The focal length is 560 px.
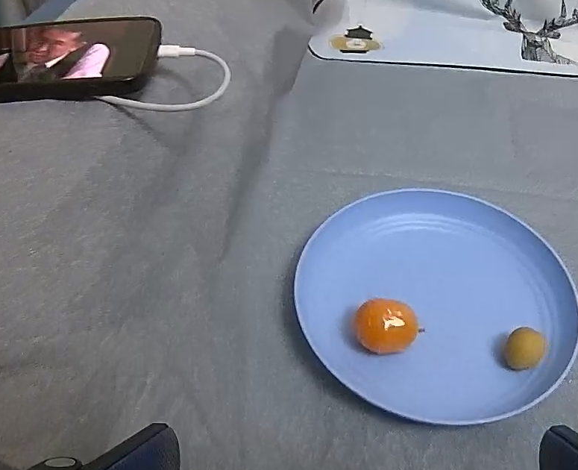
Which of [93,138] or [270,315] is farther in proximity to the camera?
[270,315]

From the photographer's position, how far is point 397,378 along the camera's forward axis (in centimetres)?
33.5

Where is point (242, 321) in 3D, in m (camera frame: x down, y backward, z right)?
(0.055, -0.356, -0.030)

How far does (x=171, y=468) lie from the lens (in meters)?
0.131

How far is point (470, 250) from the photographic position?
404mm

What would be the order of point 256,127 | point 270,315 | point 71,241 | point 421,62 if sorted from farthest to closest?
point 421,62, point 256,127, point 270,315, point 71,241

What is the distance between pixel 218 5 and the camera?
1.376 ft

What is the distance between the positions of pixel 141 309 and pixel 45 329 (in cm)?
6.2

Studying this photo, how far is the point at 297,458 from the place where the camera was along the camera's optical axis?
0.304 m

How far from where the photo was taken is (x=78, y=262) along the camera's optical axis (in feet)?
0.820

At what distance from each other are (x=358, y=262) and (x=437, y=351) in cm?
8.7

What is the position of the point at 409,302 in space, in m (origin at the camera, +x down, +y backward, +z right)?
(0.046, -0.375, 0.083)

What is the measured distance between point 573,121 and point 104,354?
0.520 m

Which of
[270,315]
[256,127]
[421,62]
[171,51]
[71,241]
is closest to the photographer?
[71,241]

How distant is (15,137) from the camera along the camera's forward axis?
268 millimetres

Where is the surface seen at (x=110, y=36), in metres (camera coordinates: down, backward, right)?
(-0.125, -0.321, -0.114)

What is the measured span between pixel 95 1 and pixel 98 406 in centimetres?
28.8

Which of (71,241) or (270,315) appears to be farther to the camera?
(270,315)

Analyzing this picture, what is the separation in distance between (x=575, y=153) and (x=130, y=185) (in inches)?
16.84

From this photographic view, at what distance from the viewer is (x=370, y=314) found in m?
0.338

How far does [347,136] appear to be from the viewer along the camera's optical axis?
0.513 metres

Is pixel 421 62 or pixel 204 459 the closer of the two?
pixel 204 459

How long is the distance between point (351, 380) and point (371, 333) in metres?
0.031
